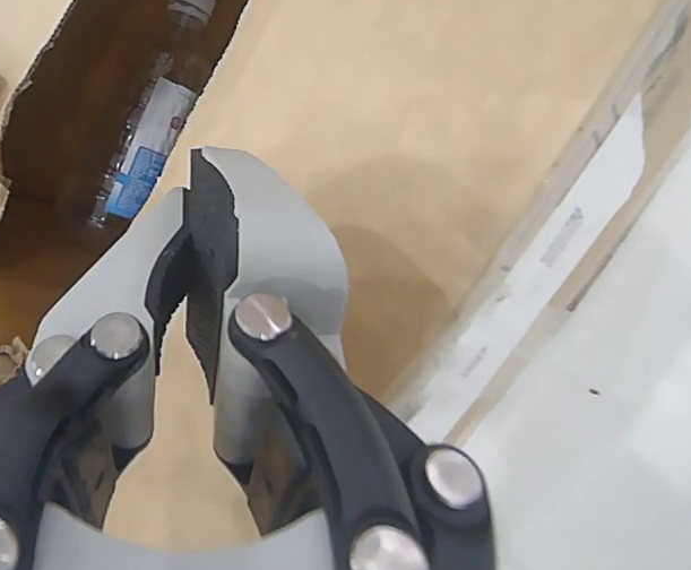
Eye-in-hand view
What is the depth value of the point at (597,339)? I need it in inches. I'd say 10.2 in.
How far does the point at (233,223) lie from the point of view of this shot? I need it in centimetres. 9.6 cm from the camera.
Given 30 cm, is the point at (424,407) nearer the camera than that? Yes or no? yes
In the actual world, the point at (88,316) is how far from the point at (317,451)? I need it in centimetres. Around 4.3 cm.
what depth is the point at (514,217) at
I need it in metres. Approximately 0.121 m.
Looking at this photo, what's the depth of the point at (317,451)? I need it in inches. Somewhere near 3.0 in.
